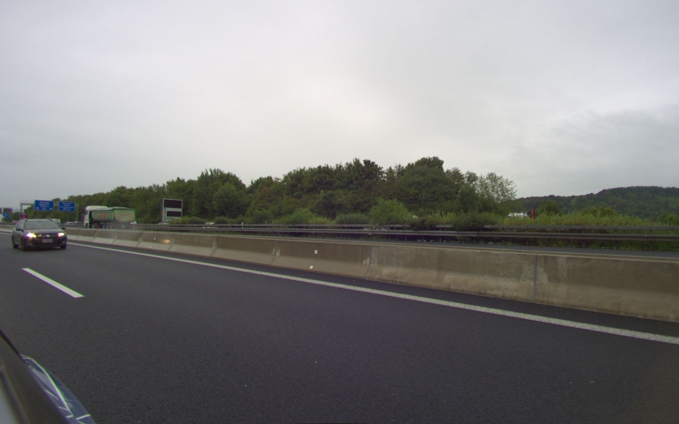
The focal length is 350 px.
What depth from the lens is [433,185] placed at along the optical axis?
177ft

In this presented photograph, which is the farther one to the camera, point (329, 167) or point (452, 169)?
point (329, 167)

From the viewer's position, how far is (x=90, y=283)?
8173 millimetres

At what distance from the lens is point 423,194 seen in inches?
2060

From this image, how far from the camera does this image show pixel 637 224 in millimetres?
18141

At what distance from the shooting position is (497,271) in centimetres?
646

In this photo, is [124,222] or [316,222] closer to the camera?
[316,222]

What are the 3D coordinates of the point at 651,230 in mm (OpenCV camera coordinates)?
(15469, 942, 17170)

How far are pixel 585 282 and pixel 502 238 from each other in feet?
57.9

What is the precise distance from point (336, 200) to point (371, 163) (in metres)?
9.81

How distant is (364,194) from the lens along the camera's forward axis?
5849cm

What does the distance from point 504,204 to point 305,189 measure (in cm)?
3601

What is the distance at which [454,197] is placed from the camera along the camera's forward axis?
54296mm

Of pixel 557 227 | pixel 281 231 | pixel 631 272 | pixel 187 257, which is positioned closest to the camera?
pixel 631 272

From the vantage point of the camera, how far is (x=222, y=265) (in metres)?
11.3

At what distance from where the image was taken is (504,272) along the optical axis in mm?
6344

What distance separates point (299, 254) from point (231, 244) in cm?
343

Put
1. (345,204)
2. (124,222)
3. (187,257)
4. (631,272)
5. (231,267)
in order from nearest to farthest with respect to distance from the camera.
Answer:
(631,272), (231,267), (187,257), (124,222), (345,204)

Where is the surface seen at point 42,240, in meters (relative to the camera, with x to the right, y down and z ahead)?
(-14.75, 1.47, 17.83)

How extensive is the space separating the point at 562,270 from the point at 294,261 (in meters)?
6.45

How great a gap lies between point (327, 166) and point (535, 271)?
215ft

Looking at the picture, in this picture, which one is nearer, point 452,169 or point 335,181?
point 452,169

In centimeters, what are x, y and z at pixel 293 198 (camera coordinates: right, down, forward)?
(-895, -266, 7734)
